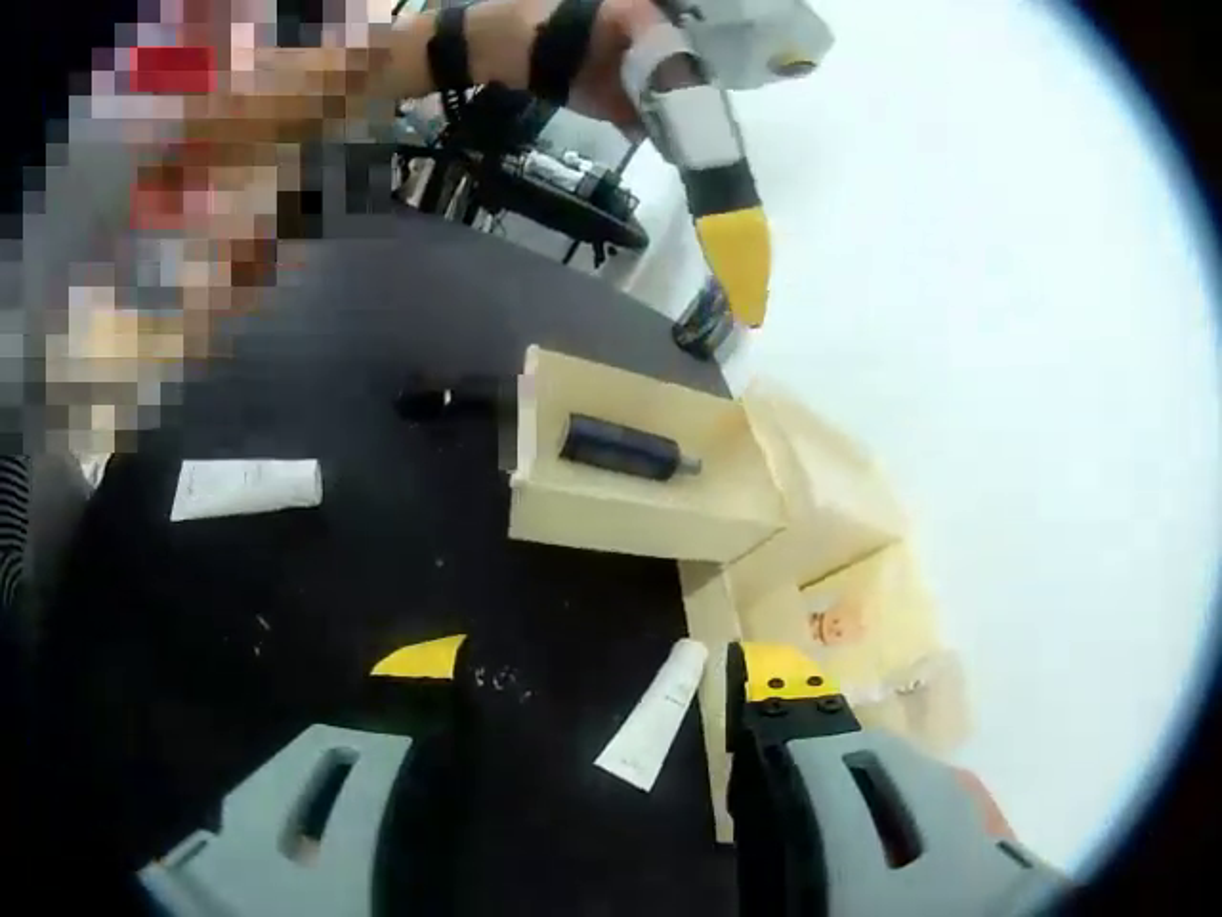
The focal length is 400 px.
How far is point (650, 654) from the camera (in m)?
0.275
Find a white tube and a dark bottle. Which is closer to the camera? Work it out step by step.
White tube: at (650, 713), depth ≈ 22.6 cm
Dark bottle: at (621, 446), depth ≈ 29.3 cm
Depths: 22.6 < 29.3
Answer: white tube
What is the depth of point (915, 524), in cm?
33.2
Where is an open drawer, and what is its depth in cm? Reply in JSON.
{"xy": [631, 499], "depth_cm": 22.1}
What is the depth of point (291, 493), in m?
0.188
